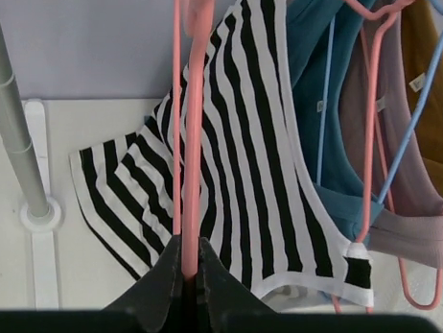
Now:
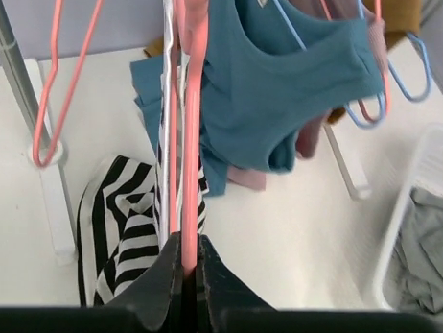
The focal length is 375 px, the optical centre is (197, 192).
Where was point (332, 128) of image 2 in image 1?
hidden
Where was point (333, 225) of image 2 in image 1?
hidden
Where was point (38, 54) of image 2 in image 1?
[43, 93]
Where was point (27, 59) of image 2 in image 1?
[30, 101]
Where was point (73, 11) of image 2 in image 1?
[92, 60]
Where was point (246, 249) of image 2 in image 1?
out of view
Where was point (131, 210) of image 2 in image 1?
hidden
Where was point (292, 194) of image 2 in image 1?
hidden
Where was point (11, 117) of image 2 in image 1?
[6, 164]
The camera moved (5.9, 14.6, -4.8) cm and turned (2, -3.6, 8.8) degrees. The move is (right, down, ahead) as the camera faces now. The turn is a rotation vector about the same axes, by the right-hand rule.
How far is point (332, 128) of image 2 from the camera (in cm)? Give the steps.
Same point in image 1: hidden, so can't triangulate
Depth ≈ 68.5 cm
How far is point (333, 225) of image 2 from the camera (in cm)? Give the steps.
Same point in image 1: hidden, so can't triangulate
Depth ≈ 63.1 cm
